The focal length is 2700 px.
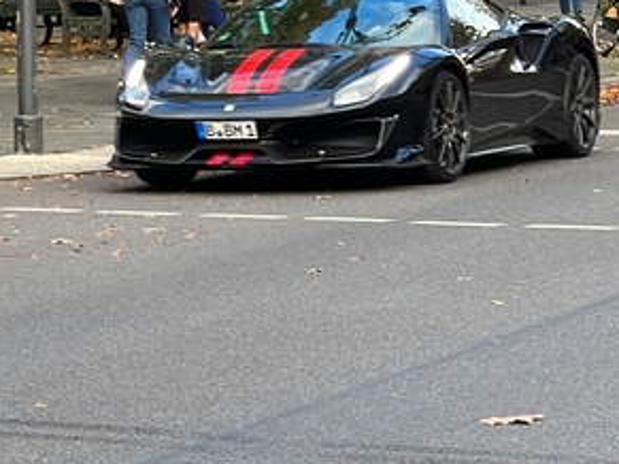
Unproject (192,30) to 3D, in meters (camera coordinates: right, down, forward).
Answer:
(-1.03, -1.77, 23.73)

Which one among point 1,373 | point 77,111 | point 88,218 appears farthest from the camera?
point 77,111

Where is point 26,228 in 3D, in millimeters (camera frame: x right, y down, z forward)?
(-1501, -17, 14291)

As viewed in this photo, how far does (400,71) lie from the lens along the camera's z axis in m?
16.0

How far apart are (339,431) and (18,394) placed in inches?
51.4

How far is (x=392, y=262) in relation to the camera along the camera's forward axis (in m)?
12.4

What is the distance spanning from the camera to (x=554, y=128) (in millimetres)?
17877

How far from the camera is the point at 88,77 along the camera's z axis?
2706 centimetres

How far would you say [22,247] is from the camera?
13.3 m

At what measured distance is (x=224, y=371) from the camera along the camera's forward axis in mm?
9292

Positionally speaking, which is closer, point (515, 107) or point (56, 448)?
point (56, 448)

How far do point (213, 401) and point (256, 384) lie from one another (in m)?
0.36

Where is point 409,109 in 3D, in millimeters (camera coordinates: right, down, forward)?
(589, -721, 15923)

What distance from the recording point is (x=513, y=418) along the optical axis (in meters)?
8.27

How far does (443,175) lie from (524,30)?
1870mm

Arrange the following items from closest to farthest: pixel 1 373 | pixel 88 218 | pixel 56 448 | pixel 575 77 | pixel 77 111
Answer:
pixel 56 448
pixel 1 373
pixel 88 218
pixel 575 77
pixel 77 111

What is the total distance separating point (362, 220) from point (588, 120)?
172 inches

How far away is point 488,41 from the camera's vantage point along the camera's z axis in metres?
17.2

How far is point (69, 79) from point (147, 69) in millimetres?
10291

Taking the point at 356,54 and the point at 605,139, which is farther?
the point at 605,139

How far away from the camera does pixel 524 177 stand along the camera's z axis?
55.5ft

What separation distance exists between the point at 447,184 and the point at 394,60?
2.82ft

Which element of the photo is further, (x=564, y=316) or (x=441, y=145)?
(x=441, y=145)
